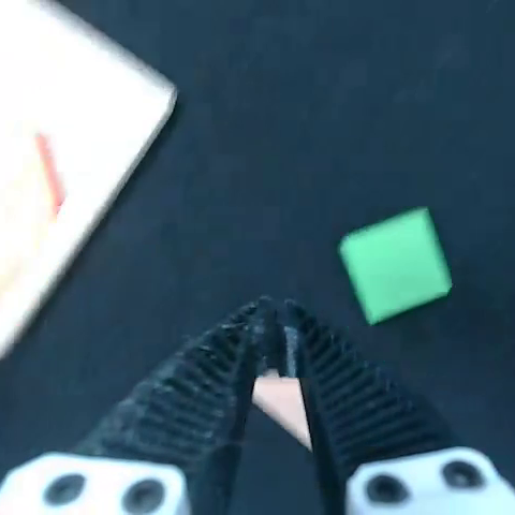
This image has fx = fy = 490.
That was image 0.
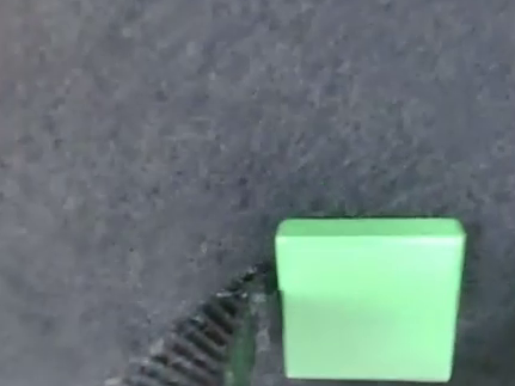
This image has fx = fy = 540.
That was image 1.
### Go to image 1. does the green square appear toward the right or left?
right

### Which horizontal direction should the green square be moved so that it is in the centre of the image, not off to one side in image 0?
left

